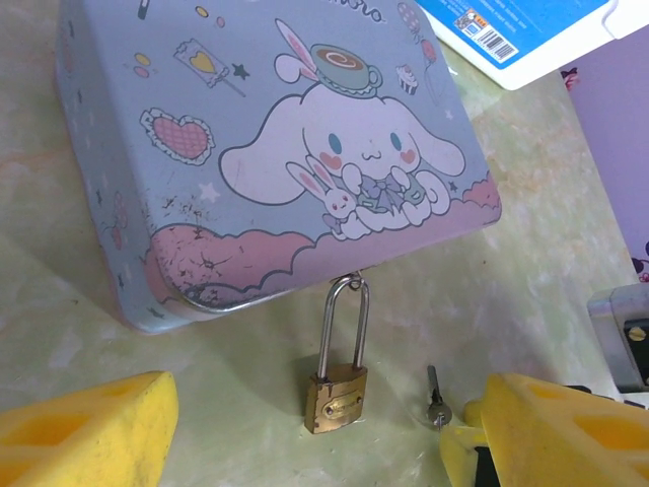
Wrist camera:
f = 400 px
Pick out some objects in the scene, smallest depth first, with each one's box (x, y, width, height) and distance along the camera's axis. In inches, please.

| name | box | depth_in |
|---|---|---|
| cartoon tin box | [57, 0, 444, 333] | 4.7 |
| brass padlock | [304, 273, 65, 161] | 7.1 |
| white plastic container | [418, 0, 231, 90] | 14.6 |

